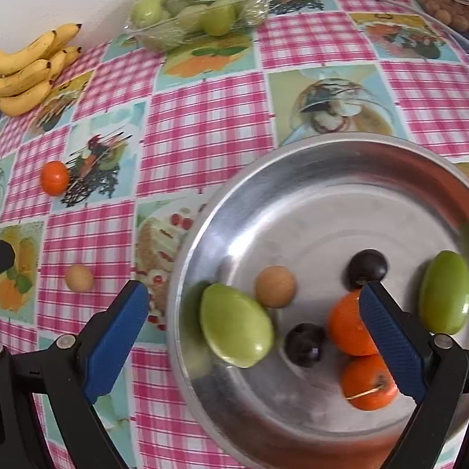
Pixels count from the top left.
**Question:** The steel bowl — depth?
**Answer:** Looks like 0.198 meters.

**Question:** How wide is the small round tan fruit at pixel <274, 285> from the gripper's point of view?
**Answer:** It's about 0.026 meters across.

